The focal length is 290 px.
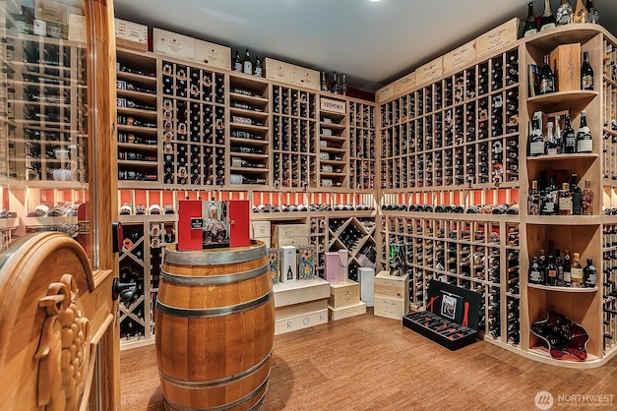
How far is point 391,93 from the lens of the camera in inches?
166

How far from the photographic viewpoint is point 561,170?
274 cm

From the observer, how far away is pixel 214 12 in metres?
2.83

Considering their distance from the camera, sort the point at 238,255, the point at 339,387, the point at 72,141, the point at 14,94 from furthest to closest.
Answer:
the point at 339,387 → the point at 238,255 → the point at 72,141 → the point at 14,94

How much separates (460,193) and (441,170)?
35 cm

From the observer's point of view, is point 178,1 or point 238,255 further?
point 178,1

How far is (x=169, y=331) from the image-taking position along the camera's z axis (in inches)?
63.4

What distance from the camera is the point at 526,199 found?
268 cm

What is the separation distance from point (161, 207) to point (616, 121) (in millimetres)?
4675

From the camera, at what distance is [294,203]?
13.2 feet

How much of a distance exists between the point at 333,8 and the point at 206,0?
3.81 ft

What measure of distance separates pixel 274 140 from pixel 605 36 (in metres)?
3.37

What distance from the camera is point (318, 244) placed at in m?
3.95

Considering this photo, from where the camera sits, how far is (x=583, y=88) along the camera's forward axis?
2.57 meters

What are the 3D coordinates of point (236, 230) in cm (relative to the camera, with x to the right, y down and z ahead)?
(-47, 16, 190)

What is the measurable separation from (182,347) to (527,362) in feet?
9.39

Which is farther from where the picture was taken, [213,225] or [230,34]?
[230,34]

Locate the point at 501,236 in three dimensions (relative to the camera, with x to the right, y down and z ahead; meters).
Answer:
(1.90, 0.31, 2.86)

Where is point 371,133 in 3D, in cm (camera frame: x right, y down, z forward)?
(97, -111, 447)

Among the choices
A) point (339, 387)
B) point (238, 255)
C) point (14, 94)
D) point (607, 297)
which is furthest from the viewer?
point (607, 297)

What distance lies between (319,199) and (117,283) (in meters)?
3.17

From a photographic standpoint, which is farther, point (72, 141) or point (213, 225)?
point (213, 225)

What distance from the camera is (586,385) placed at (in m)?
2.21
